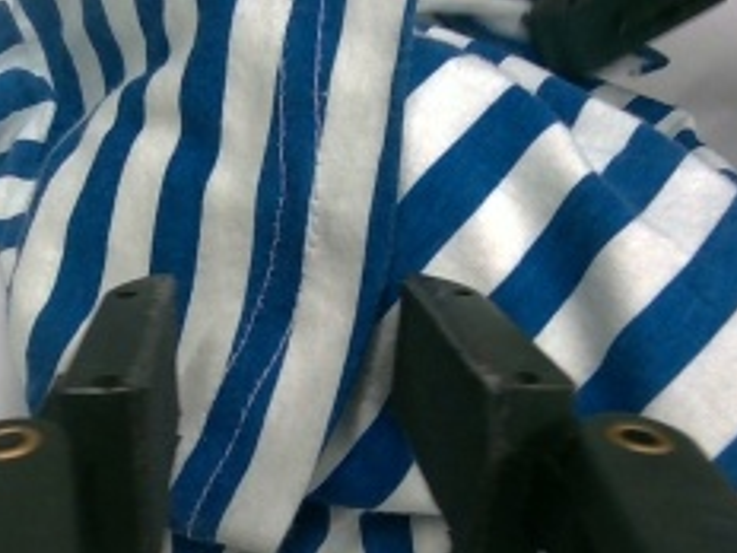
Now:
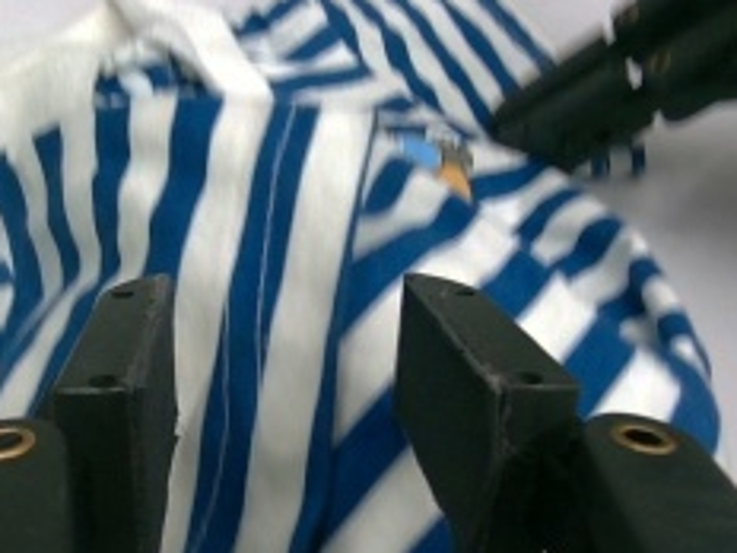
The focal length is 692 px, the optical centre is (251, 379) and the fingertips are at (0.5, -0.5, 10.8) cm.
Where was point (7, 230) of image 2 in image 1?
[42, 41]
